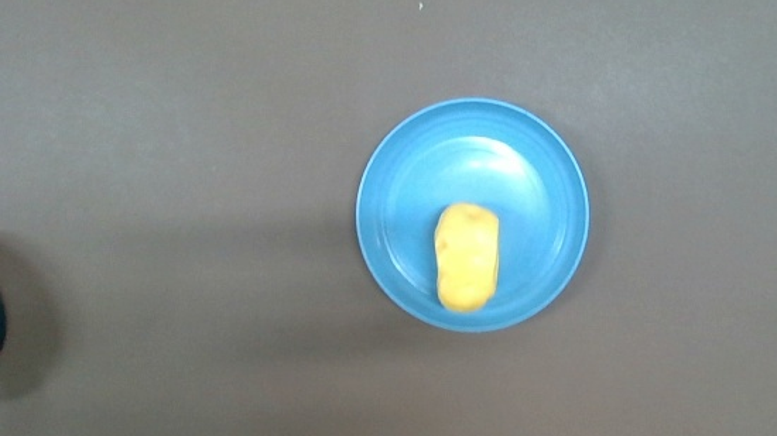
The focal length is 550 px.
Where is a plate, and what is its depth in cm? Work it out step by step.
Location: (475, 150)
Edge pixels: (356, 214), (588, 214)
Size in the image = 588 - 356 = 232 px
Real size ≈ 19.7 cm
Depth = focal length * real size / size in the image = 550 * 19.7 / 232 = 46.7 cm
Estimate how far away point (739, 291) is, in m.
0.487
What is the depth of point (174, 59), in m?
0.471
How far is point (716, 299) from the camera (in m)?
0.490
